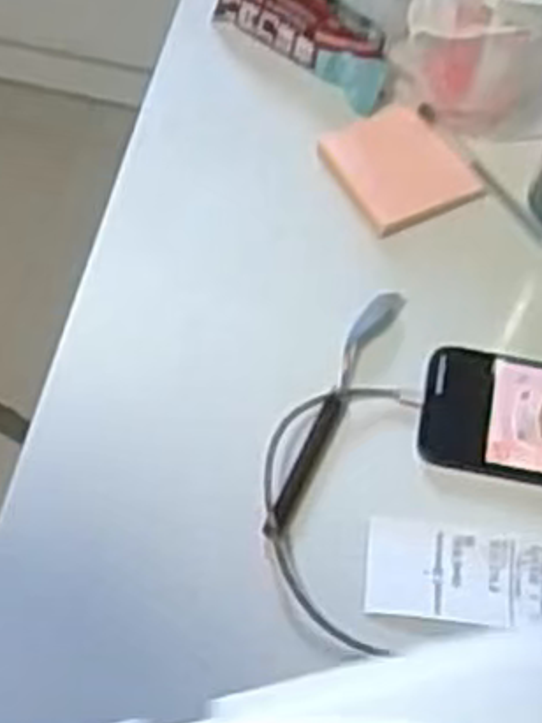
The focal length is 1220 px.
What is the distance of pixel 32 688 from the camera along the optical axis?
0.599m

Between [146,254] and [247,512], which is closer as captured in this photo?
[247,512]

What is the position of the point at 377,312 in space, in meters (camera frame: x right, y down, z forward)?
(0.061, -0.027, 0.713)

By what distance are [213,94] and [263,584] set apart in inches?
12.95

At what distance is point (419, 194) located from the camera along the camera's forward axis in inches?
29.91

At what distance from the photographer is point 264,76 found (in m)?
0.811

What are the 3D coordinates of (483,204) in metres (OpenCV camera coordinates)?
(0.128, -0.093, 0.761)

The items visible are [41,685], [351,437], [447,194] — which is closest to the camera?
[41,685]

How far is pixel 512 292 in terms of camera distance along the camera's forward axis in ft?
2.387

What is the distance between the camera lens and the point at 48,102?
1848 mm

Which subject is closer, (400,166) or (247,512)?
(247,512)

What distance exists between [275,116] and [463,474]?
26.6cm

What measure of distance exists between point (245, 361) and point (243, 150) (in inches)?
6.13

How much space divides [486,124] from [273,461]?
0.869ft

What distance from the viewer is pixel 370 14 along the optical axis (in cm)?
79.8

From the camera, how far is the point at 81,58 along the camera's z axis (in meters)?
1.778

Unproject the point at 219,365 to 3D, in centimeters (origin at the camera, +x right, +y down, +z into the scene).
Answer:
(-2.8, 0.2, 67.2)

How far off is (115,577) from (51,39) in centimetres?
129.0

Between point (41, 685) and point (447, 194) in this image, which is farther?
point (447, 194)

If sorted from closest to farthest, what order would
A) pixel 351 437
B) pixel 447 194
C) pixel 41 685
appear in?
pixel 41 685
pixel 351 437
pixel 447 194

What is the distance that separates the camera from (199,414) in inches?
25.86

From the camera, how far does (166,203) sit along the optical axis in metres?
0.734

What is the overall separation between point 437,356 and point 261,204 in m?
0.141
